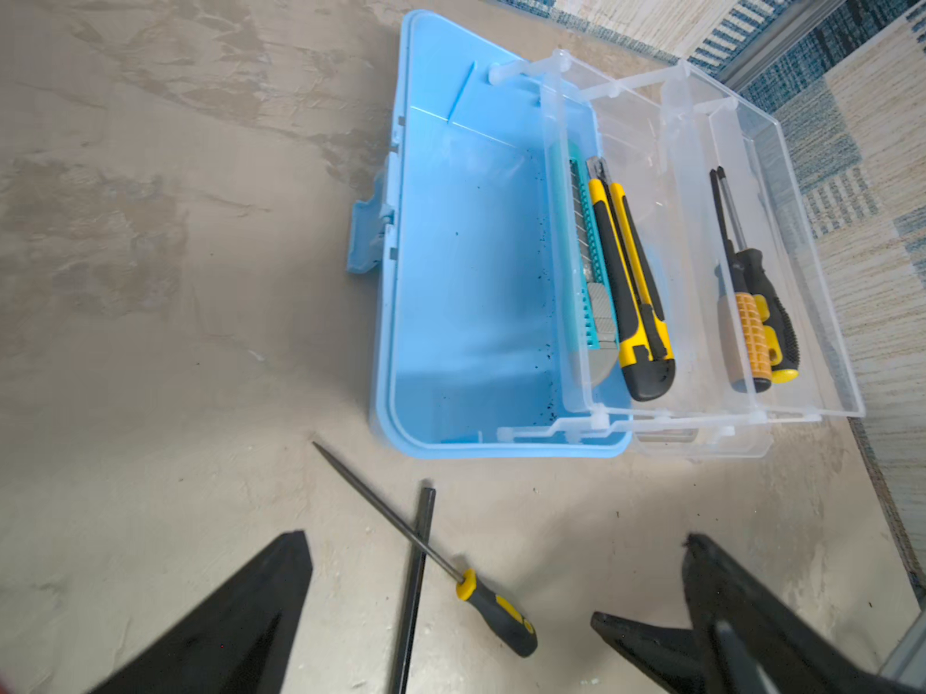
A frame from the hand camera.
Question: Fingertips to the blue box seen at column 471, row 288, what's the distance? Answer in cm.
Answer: 21.9

